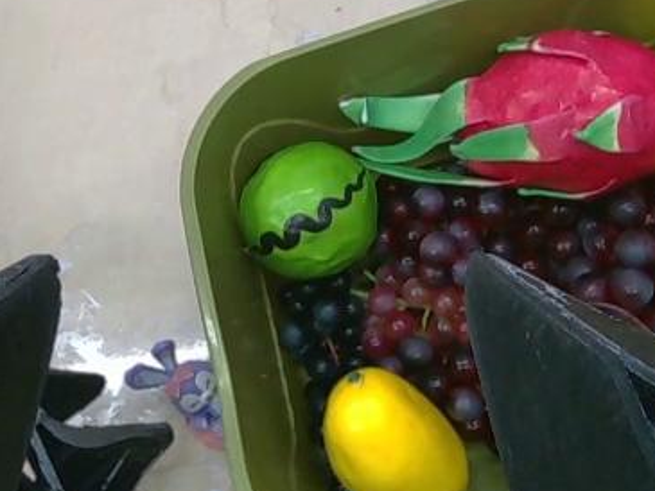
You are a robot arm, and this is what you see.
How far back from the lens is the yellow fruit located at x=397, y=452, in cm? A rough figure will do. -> 36 centimeters
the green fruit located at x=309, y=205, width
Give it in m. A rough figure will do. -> 0.08 meters
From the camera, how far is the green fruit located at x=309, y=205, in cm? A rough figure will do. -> 39 centimeters
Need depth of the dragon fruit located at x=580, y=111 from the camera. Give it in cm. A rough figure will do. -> 35 centimeters
